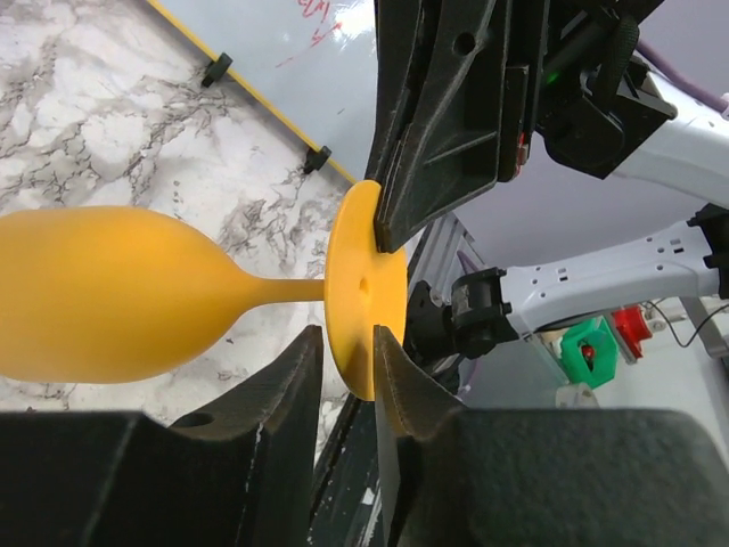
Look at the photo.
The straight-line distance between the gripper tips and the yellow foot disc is 2.0 cm.
